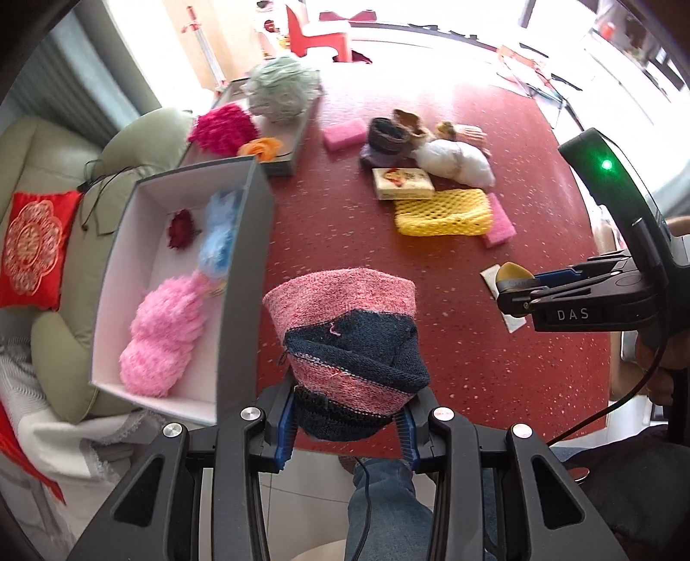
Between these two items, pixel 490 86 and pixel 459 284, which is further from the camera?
pixel 490 86

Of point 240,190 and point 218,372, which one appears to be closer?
point 218,372

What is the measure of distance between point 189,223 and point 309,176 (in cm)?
18.6

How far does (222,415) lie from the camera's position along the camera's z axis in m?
0.195

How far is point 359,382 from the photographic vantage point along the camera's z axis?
0.276 feet

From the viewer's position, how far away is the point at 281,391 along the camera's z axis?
0.307 ft

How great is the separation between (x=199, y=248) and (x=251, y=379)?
0.201 m

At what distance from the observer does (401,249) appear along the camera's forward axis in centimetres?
32.6

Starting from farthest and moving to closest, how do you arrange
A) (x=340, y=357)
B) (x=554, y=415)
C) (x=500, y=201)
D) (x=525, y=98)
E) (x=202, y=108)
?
(x=202, y=108), (x=525, y=98), (x=500, y=201), (x=554, y=415), (x=340, y=357)

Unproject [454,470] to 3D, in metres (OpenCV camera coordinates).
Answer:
(0.028, 0.046, 0.055)

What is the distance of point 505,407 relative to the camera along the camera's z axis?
26.7cm

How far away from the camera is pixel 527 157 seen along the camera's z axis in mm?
369

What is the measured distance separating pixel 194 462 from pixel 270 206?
31.4 centimetres

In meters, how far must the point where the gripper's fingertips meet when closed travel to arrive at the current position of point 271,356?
0.192

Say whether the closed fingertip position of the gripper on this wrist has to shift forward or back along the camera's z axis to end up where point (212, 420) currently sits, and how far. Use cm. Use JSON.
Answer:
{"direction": "forward", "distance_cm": 6.5}

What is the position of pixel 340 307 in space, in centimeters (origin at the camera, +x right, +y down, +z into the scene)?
(-0.2, 0.5, 10.1)

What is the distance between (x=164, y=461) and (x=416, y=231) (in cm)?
29.6

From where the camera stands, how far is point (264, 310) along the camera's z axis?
0.312 meters

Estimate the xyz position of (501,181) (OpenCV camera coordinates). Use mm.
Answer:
(252, -185, 354)

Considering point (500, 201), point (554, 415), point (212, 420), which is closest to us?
point (212, 420)

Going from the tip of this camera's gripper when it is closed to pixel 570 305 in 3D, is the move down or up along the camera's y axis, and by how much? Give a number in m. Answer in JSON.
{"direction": "up", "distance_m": 0.029}

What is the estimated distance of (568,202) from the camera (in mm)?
342

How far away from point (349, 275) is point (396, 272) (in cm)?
22.1

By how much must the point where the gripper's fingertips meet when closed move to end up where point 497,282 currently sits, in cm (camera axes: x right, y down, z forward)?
(12.6, -4.5, 6.9)

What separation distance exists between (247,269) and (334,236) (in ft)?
0.404

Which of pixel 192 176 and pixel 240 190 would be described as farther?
pixel 240 190

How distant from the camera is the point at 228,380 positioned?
0.700 ft
